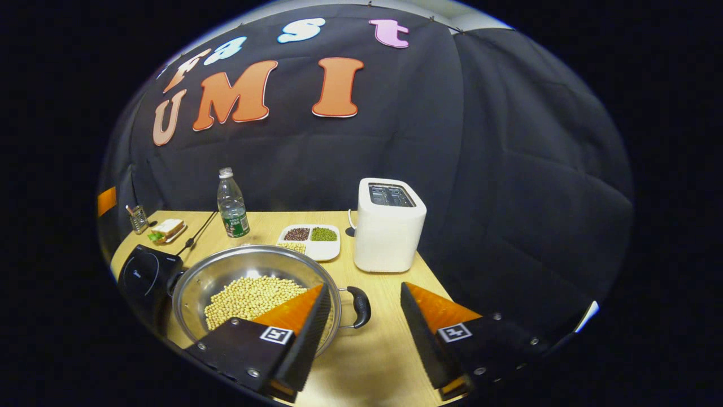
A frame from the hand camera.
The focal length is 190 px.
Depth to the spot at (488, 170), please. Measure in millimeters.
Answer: 557 mm
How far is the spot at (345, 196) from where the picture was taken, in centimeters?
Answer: 69.5 cm
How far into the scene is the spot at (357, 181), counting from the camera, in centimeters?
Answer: 67.6 cm
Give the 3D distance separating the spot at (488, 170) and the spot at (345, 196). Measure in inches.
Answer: 22.7 in
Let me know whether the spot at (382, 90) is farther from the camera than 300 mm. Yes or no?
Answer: yes
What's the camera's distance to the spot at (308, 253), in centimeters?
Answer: 38.1 cm
